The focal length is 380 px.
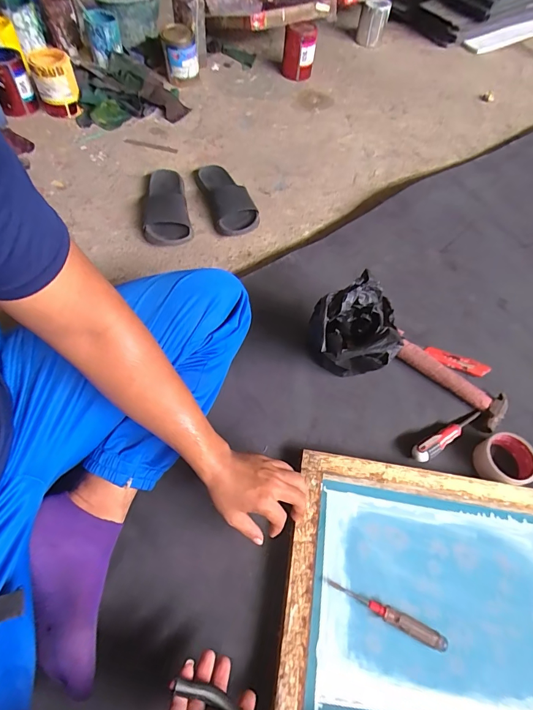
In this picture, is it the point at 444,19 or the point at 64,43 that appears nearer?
the point at 64,43

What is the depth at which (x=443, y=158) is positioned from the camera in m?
1.140

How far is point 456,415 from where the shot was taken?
70.0cm

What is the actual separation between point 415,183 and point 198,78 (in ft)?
2.444

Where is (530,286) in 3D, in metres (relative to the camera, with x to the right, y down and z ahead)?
(0.601, -0.157, 0.873)

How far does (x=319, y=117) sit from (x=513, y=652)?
1313 mm

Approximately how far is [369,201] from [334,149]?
240 millimetres

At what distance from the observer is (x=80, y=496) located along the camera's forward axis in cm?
53.4

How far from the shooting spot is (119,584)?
54.0 cm

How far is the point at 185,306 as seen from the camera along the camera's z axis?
22.97 inches

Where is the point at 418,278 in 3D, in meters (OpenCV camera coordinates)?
(0.341, -0.171, 0.859)

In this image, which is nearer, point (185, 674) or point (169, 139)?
point (185, 674)

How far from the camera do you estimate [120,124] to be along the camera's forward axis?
3.448 ft

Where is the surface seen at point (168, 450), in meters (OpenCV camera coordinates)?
(-0.152, 0.149, 0.597)

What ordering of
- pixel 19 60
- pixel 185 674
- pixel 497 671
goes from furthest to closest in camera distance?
pixel 19 60, pixel 497 671, pixel 185 674

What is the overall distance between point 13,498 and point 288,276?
0.626 m

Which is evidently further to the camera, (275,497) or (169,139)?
(169,139)

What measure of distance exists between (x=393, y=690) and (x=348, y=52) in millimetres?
1736

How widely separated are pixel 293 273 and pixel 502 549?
24.59 inches

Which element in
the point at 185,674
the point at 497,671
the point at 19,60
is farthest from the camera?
the point at 19,60

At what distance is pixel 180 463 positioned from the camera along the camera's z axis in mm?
615

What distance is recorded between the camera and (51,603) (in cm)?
46.3

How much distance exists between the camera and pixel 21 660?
0.419 m
